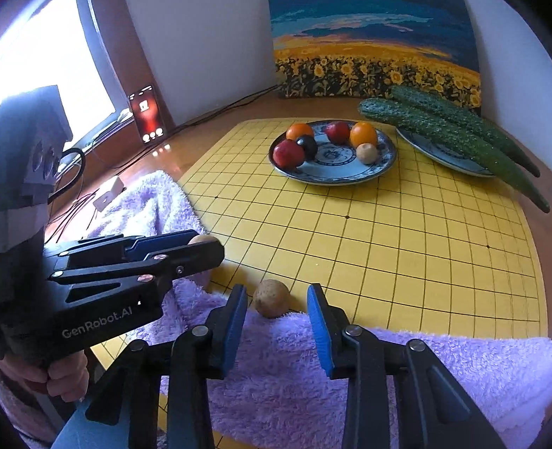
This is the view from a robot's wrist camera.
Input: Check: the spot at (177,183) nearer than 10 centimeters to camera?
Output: no
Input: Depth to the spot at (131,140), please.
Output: 46.6 centimeters
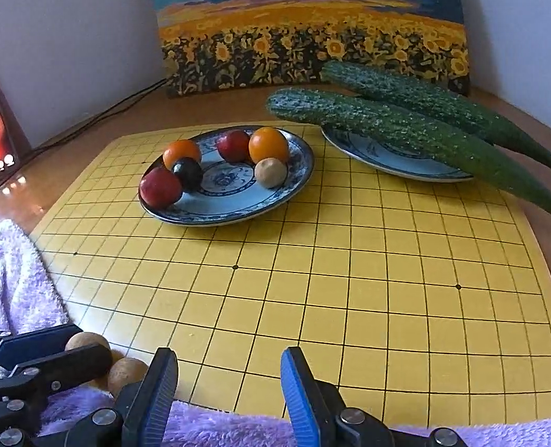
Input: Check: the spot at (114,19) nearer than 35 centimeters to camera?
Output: no
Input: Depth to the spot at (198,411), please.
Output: 12.0 centimeters
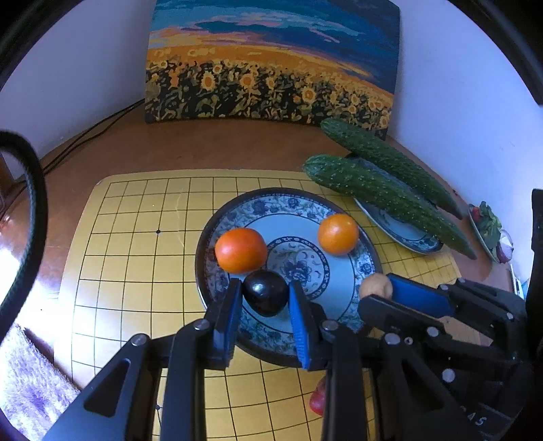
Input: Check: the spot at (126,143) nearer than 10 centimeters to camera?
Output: no
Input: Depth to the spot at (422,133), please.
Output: 36.5 centimeters
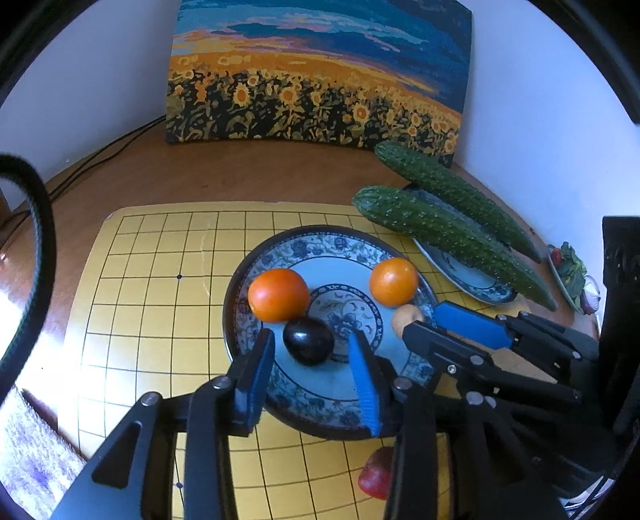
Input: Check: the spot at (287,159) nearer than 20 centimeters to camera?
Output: no
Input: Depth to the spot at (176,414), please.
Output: 6.3 centimeters
